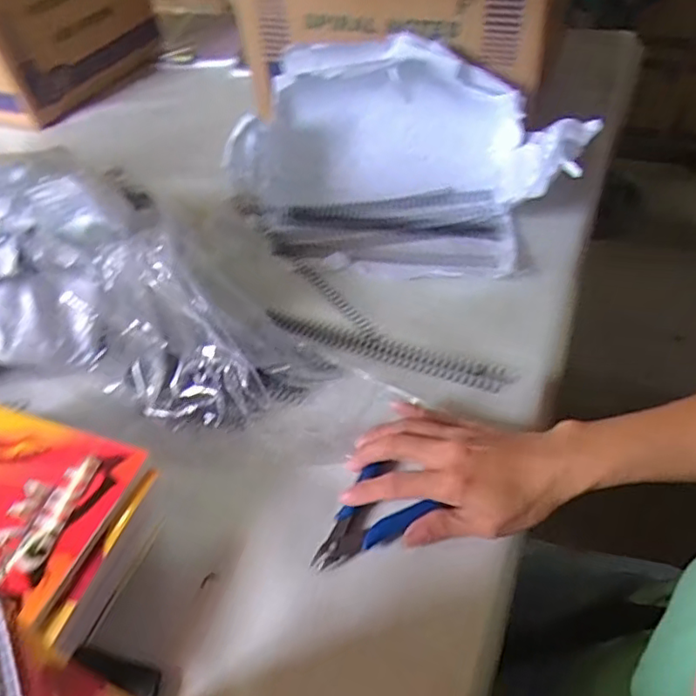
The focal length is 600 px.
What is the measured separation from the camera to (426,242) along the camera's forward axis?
0.596 metres

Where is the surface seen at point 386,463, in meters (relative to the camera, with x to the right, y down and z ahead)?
(0.027, 0.080, 0.418)

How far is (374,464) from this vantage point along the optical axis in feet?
1.391

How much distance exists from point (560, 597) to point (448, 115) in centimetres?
47.6

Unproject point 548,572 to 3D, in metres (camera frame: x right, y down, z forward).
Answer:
(0.188, 0.211, 0.565)

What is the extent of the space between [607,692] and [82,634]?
33.2 cm

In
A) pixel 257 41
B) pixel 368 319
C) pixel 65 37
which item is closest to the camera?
pixel 368 319

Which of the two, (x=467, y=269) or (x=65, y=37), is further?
(x=65, y=37)

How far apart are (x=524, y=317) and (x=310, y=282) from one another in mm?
200

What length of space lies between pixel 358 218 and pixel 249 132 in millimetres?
138

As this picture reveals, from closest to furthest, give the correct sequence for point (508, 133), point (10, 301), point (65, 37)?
point (10, 301) → point (508, 133) → point (65, 37)

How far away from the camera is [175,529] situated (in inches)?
16.33

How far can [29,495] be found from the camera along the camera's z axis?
1.245 feet

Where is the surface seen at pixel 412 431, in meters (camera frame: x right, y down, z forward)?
(0.045, 0.058, 0.417)

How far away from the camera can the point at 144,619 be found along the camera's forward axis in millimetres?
380

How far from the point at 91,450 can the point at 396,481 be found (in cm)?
20.2

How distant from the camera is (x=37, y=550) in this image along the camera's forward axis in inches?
13.87

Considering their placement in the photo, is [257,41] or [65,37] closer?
[257,41]

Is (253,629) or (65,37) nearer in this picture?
(253,629)

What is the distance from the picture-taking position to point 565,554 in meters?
0.592

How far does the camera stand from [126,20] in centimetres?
92.9

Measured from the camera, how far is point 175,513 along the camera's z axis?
16.54 inches
